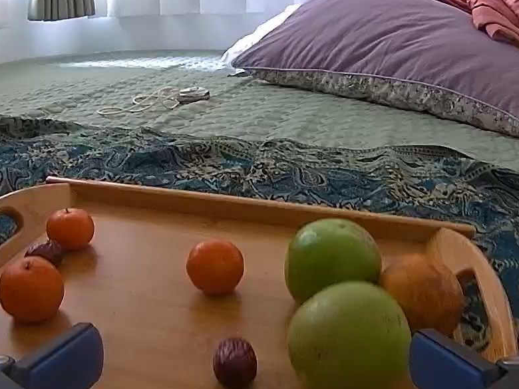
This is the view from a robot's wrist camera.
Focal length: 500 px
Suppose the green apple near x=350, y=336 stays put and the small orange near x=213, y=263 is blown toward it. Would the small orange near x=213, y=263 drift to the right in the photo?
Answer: yes
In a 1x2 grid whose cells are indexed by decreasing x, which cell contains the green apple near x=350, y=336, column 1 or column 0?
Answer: column 0
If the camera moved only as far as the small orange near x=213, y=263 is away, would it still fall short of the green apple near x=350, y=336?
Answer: no
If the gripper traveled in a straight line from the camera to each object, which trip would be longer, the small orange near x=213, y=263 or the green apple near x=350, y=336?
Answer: the small orange
